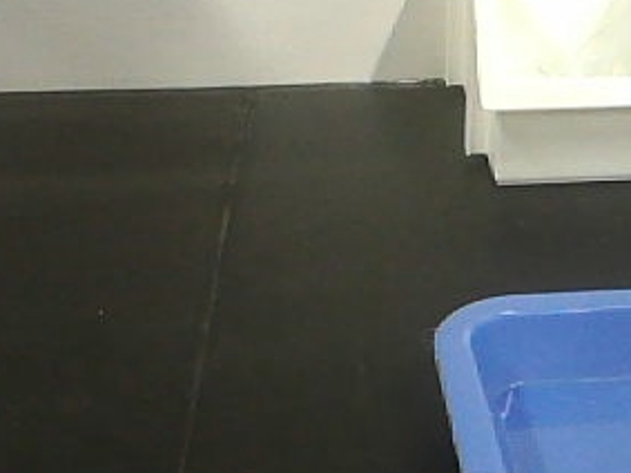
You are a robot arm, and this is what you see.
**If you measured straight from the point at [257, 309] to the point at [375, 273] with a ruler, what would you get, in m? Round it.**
0.06 m

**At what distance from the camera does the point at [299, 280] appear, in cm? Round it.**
54 cm.

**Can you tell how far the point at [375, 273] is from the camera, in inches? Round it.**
The camera is 21 in from the point at [375, 273].

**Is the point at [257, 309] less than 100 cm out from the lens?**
Yes

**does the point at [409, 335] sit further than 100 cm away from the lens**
No

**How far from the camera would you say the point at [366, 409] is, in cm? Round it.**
The point at [366, 409] sits about 44 cm away.

